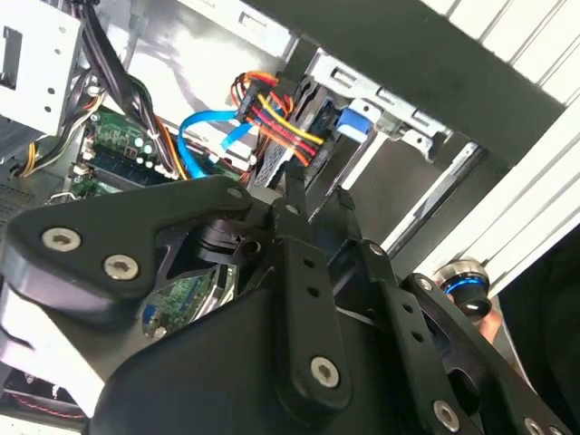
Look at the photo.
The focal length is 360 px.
Could you estimate how far the dark plug at (249, 102) is from the camera? Reply in plain English. -> Close to 18.9 cm.
i need the depth for the blue-ringed knob at (463, 287)
Reply in plain English. -> Looks like 43.9 cm.
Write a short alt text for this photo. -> Black robot gripper over an open computer case
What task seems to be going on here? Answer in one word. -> Disassembly
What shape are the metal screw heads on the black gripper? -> Round
